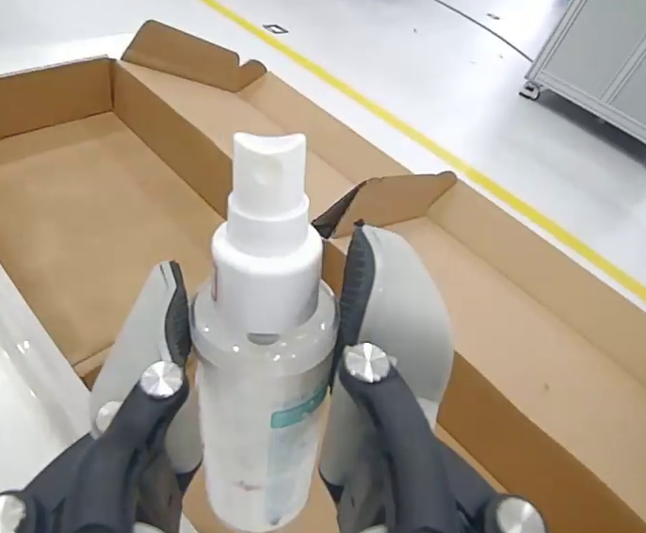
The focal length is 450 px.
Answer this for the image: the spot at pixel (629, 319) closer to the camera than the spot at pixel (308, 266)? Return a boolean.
false
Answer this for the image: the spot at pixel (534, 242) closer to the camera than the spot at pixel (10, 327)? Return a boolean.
false
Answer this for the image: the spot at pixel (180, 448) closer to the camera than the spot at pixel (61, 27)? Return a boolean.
true
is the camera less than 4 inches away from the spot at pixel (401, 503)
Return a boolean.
true
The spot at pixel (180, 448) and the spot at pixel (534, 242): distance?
Around 19.0 inches, point to point.
